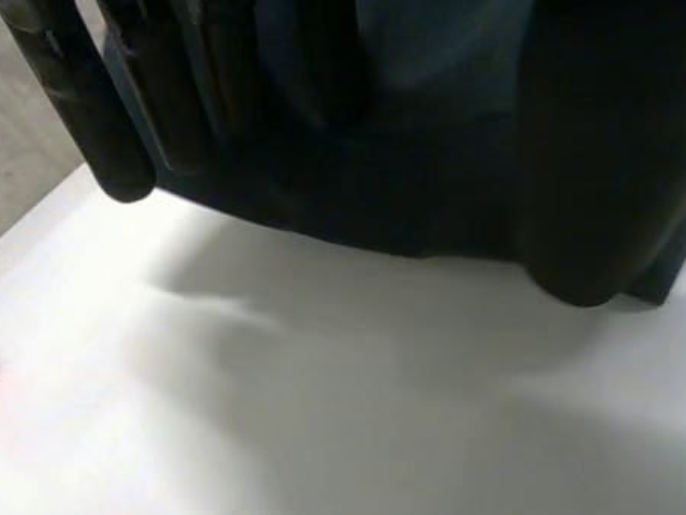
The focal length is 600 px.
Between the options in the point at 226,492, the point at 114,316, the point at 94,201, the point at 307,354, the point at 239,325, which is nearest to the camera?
the point at 226,492

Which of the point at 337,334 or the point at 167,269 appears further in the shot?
the point at 167,269

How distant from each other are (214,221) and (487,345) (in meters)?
0.156

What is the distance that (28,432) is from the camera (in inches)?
8.05

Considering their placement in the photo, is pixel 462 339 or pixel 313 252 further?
pixel 313 252

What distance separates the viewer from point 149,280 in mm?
246

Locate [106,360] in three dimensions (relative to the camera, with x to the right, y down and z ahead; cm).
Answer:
(-8.6, 3.7, 21.3)

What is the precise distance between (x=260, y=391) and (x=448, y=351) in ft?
0.165

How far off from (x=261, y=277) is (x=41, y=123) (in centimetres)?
47.2

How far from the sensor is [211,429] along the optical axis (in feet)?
0.498

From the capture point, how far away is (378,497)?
114mm

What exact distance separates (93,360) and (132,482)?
7.9cm

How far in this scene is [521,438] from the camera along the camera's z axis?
0.363 feet

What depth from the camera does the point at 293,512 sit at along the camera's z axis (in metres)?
0.120

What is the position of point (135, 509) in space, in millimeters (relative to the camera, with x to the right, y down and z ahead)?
(-51, 62, 144)

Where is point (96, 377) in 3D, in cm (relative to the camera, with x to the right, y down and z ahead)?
(-8.8, 4.3, 20.8)

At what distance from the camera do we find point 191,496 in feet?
0.449

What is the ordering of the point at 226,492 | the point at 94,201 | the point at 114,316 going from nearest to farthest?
the point at 226,492
the point at 114,316
the point at 94,201

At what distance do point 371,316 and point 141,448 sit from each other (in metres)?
0.073

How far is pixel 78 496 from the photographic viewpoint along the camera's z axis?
0.526 feet

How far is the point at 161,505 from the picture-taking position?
0.459 ft

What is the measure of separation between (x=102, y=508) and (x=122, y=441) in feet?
0.071
